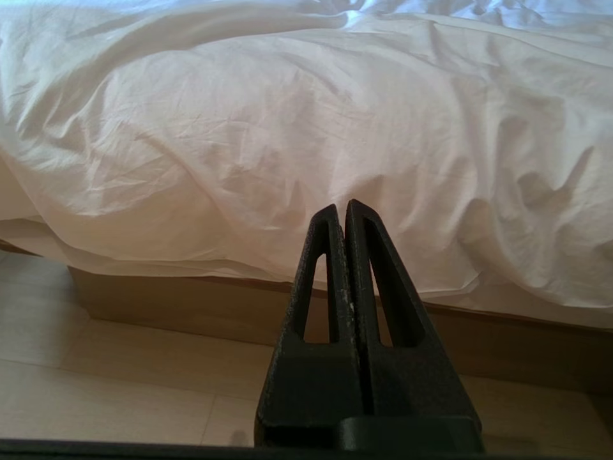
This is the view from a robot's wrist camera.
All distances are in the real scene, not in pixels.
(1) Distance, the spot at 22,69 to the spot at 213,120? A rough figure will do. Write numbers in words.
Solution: Twenty-seven centimetres.
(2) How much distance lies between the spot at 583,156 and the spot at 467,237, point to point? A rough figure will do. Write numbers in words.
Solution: Seventeen centimetres.
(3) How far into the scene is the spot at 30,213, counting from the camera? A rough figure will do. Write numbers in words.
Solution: Sixty centimetres.
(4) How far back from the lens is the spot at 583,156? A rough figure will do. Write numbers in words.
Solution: Fifty-one centimetres.
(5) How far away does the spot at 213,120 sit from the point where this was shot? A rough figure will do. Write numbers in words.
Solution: Fifty-two centimetres.
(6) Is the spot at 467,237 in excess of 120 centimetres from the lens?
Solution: No.
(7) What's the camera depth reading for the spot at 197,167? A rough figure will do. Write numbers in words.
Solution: Fifty-one centimetres.
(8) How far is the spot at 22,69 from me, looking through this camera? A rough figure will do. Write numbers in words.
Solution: Fifty-four centimetres.
